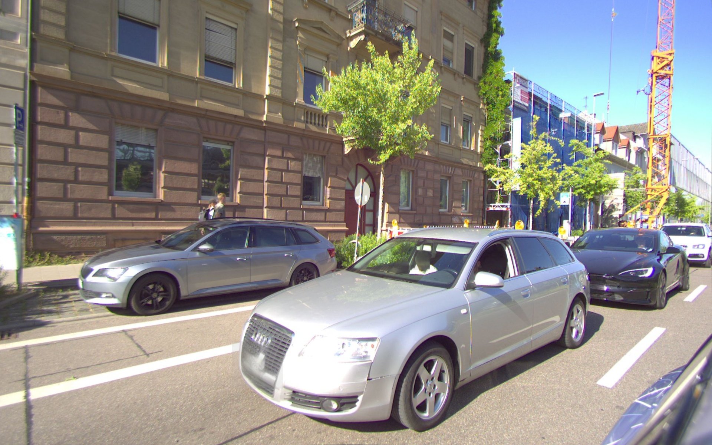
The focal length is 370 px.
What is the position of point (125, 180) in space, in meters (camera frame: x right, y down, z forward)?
(-6.22, -1.01, 10.16)

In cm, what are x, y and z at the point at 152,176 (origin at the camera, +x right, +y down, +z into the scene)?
(-572, -116, 1060)

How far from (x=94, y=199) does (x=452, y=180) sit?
53.4 ft

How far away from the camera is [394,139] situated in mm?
10367

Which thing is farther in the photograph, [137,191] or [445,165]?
[445,165]

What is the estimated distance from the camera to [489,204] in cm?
2242

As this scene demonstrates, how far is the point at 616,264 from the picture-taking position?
22.1 feet

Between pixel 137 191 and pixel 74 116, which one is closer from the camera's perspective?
pixel 74 116

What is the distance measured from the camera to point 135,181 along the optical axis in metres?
10.3

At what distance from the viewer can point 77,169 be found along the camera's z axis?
9.26 meters

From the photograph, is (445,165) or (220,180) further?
(445,165)

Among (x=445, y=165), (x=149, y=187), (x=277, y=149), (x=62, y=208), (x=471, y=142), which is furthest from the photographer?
(x=471, y=142)

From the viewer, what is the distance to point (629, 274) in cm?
647

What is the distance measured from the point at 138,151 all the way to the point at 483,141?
18.2 m

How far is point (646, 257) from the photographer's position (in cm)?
681

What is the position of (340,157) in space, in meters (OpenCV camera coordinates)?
(-0.44, -2.32, 14.65)

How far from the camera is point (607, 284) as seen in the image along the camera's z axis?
21.6 feet

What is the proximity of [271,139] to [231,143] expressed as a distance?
135 centimetres

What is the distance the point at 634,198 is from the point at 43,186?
1487 inches

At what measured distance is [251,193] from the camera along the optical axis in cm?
1244

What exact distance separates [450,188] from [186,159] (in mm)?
13924

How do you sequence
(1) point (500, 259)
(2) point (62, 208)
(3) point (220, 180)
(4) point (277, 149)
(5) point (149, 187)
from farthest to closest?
(4) point (277, 149) → (3) point (220, 180) → (5) point (149, 187) → (2) point (62, 208) → (1) point (500, 259)

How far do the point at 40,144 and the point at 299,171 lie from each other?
286 inches
